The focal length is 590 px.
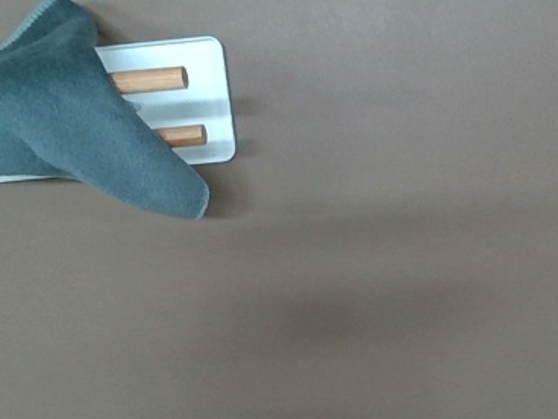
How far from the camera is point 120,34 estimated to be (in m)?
0.522

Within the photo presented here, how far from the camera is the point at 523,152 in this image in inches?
19.48

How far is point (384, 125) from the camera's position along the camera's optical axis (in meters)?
0.507

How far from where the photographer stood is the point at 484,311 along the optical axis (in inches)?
20.74

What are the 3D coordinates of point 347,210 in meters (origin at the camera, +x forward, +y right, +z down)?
(0.525, 0.063, 0.001)

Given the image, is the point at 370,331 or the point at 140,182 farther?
the point at 370,331

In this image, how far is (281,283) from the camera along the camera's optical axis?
21.49 inches

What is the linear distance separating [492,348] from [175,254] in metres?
0.308

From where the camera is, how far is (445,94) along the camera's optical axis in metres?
0.495

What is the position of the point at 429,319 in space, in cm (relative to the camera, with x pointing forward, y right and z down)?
(53.5, 14.1, 10.3)

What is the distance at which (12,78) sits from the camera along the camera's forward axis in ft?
1.316

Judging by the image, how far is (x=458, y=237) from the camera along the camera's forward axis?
1.695ft

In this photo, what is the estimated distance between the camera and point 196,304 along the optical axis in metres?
0.560

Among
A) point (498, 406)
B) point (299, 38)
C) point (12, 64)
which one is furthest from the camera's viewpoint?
point (498, 406)

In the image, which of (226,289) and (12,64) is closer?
(12,64)

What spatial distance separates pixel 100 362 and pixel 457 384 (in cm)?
34.1

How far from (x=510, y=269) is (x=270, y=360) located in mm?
240

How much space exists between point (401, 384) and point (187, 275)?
8.91 inches

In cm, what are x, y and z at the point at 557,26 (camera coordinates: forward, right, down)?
(47.1, 23.5, -15.5)

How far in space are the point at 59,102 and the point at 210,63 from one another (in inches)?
6.00

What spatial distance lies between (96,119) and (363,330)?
0.979 feet

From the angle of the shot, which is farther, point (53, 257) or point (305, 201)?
point (53, 257)

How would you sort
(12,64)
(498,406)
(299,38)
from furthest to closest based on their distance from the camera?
(498,406), (299,38), (12,64)
